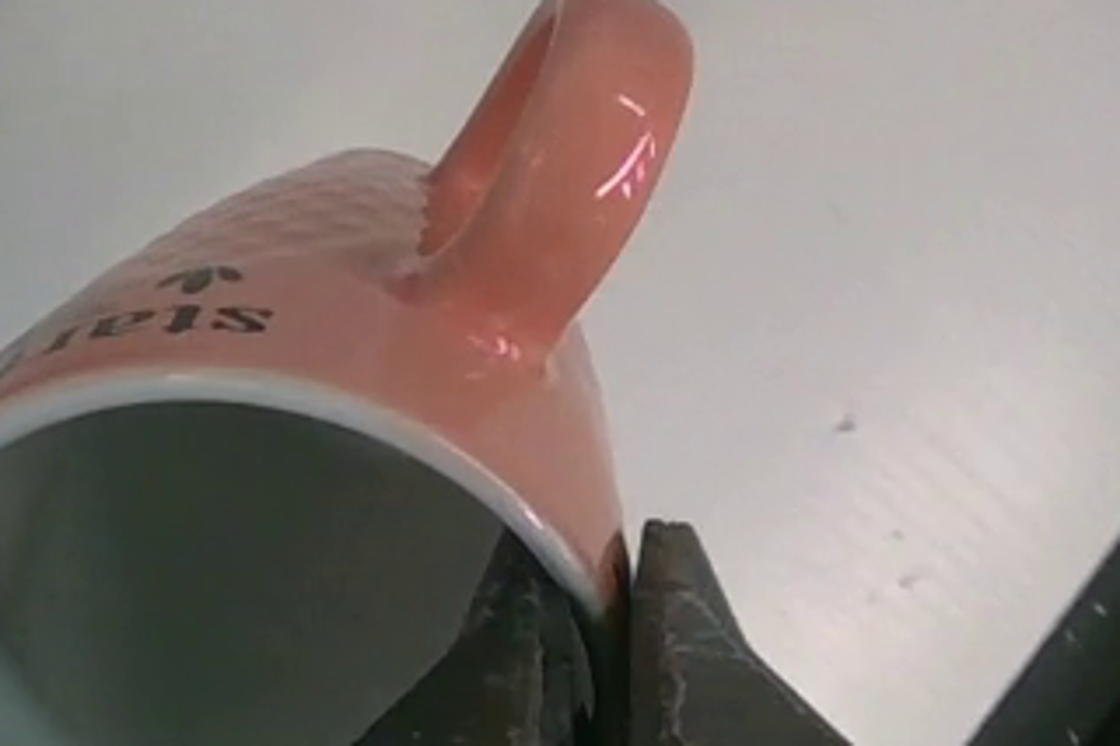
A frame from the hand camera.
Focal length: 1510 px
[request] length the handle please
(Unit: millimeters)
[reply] about 32 mm
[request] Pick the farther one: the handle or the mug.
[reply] the mug
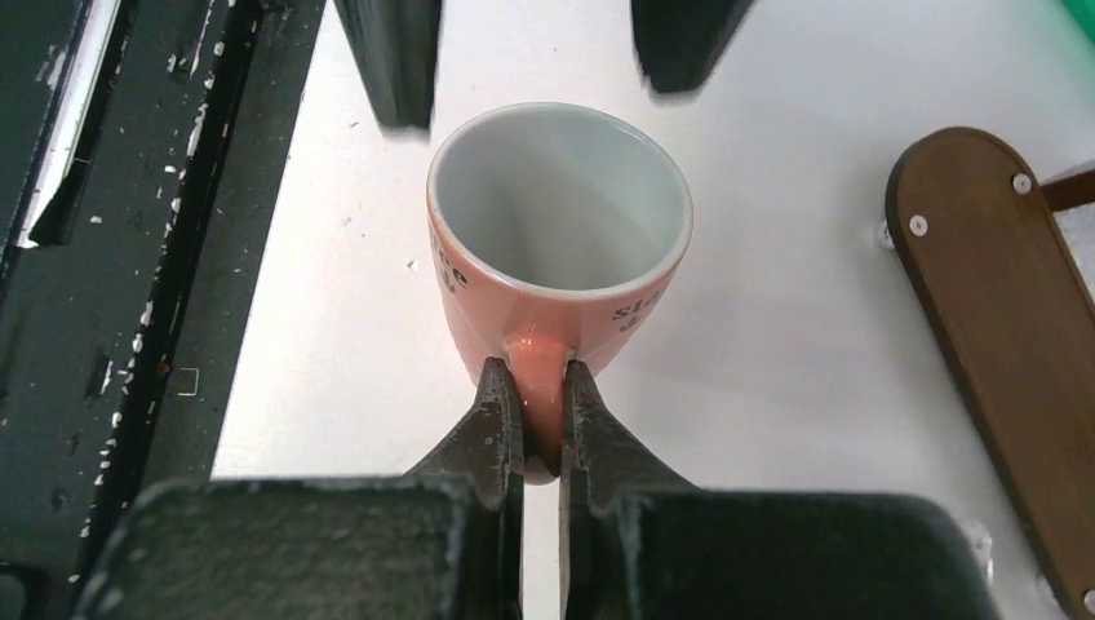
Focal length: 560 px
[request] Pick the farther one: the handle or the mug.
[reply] the mug
